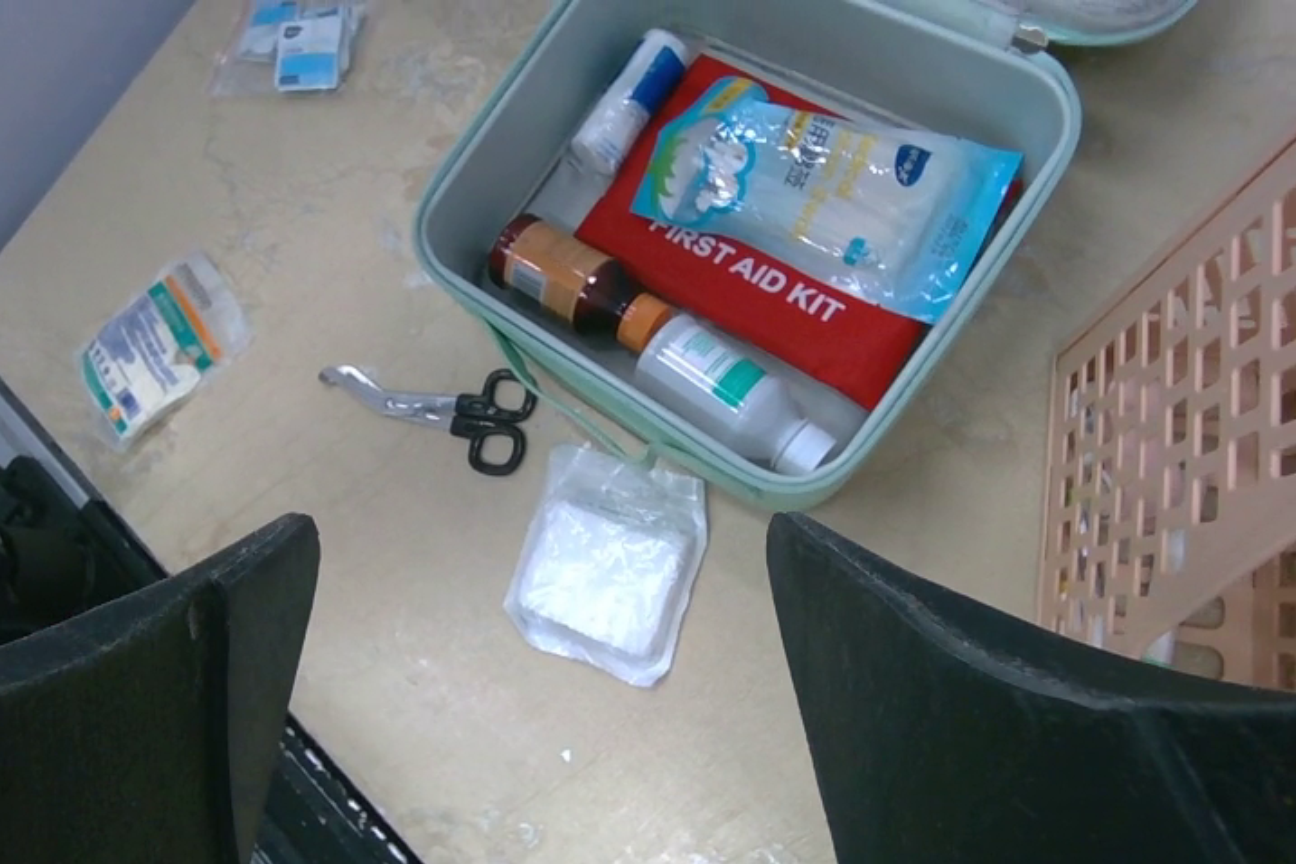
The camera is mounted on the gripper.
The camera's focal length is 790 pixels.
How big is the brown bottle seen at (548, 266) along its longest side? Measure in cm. Around 7.9 cm.
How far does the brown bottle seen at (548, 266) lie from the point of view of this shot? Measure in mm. Around 412 mm.
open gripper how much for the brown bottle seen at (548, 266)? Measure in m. Around 0.039 m.
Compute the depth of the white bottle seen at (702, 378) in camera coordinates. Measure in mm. Around 377 mm.
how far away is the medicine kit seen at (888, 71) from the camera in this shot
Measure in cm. Around 39.0 cm.
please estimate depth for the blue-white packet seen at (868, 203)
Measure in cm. Around 38.6 cm.
